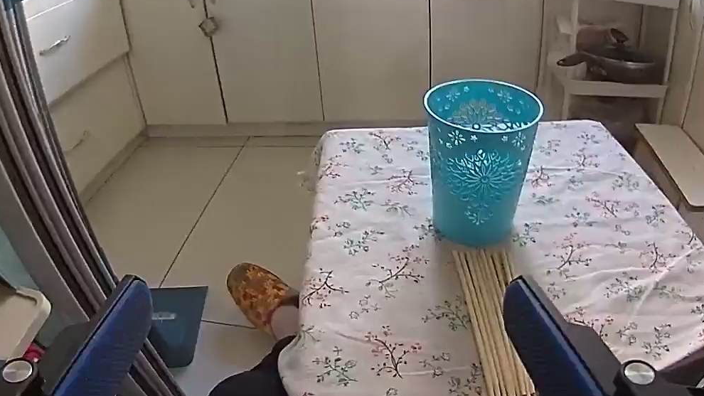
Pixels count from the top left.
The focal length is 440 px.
[request] can you tell me if the teal cut-out plastic basket at (464, 193) is down or up from the floral cloth at (385, 340) in the picture?
[reply] Up.
[request] Horizontally speaking, does the teal cut-out plastic basket at (464, 193) need to move left or right to be in the middle of the image?
[reply] Left.
